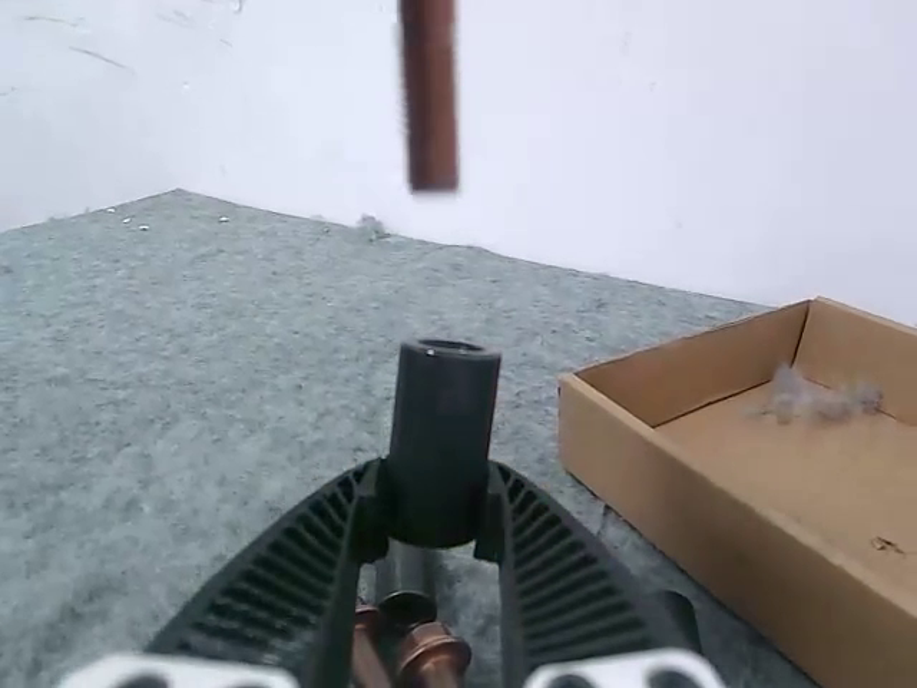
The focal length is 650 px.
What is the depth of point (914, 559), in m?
0.221
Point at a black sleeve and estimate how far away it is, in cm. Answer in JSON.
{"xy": [442, 430], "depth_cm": 11.9}
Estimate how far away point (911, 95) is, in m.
0.357
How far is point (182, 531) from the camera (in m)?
0.252
